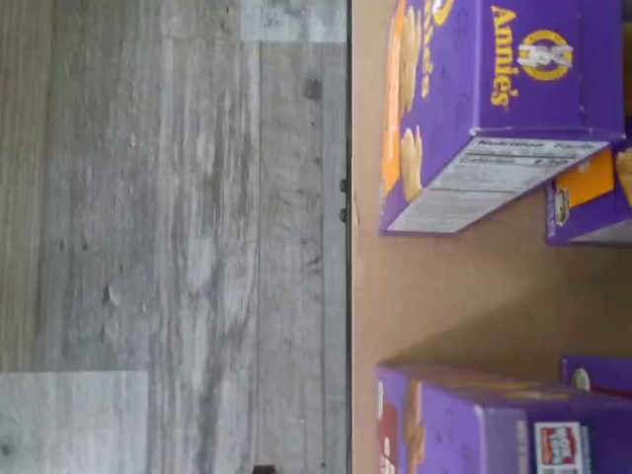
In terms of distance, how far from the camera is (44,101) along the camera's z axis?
44.3 cm

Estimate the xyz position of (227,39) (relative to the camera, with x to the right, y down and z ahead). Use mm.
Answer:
(-74, -159, 456)

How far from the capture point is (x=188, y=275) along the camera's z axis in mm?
431

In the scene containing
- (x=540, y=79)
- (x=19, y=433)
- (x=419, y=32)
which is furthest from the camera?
(x=19, y=433)

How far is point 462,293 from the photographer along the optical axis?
369 mm

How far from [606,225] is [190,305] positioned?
275mm

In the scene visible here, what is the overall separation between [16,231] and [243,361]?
0.187 m

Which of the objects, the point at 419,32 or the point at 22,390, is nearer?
the point at 419,32

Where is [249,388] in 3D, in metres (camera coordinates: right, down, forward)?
(-0.053, 0.100, 0.423)

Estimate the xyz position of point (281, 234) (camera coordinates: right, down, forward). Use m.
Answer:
(-0.032, -0.010, 0.439)

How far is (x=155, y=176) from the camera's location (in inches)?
17.29

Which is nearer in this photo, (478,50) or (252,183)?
(478,50)

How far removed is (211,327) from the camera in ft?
1.401

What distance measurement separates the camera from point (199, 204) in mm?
438

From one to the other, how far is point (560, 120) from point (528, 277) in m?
0.209

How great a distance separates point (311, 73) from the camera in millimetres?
456

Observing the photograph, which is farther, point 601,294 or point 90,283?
point 90,283

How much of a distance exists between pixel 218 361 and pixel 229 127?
0.173 metres

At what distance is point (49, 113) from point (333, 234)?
0.227 m

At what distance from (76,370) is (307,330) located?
16.3 cm

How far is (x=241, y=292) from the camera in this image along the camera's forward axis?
16.99 inches

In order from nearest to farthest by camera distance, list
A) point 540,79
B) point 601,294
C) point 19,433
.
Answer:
point 540,79
point 601,294
point 19,433

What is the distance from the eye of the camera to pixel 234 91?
451mm
